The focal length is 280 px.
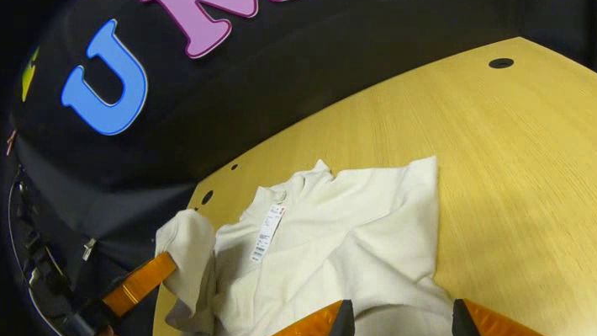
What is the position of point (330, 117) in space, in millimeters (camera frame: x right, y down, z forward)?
(76, -144, 667)

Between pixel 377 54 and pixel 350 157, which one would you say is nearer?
pixel 350 157

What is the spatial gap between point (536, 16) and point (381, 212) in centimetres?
67.4

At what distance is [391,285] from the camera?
0.598 feet

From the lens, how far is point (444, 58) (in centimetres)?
55.5

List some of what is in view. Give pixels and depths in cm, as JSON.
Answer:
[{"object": "cream garment", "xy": [343, 252], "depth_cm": 25.1}, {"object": "wooden table", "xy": [583, 184], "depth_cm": 17.0}]

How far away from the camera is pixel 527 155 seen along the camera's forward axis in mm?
248

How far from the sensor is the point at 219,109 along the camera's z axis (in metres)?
0.68

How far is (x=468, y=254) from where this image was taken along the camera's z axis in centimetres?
22.3

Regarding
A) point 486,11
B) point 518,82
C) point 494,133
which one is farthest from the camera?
point 486,11

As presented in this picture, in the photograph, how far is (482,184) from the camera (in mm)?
269

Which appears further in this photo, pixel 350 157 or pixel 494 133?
pixel 350 157

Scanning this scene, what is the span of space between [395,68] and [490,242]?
0.53m

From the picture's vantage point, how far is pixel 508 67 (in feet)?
1.29

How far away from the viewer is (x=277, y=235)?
456 millimetres

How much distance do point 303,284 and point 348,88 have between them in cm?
53.6

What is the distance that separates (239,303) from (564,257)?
41.8 cm

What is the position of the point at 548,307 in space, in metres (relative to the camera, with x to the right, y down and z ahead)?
(0.204, 0.140, 0.125)
